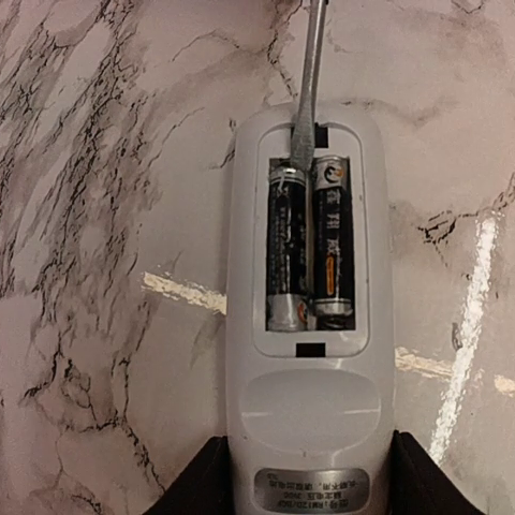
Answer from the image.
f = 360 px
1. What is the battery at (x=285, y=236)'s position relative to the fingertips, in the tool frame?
6 millimetres left / 56 millimetres up / 22 millimetres forward
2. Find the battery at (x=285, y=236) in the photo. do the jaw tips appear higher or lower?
lower
